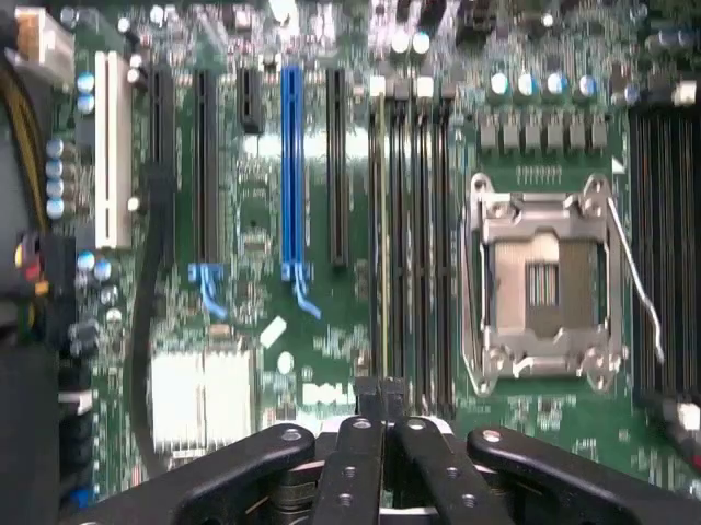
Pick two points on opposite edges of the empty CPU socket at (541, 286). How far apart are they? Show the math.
Actual size ~ 8.5 cm
Edge pixels: (540, 194), (543, 376)
Size in pixels = sqrt((543 - 540)**2 + (376 - 194)**2) = 182 px
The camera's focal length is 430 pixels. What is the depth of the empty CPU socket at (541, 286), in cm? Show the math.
Depth = focal length * actual size / size in pixels = 430 * 8.5 / 182 = 20.1 cm
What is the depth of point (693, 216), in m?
0.202
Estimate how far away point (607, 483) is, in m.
0.082
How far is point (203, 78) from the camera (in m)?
0.195
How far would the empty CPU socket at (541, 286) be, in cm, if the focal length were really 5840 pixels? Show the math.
Depth = focal length * actual size / size in pixels = 5840 * 8.5 / 182 = 272.7 cm
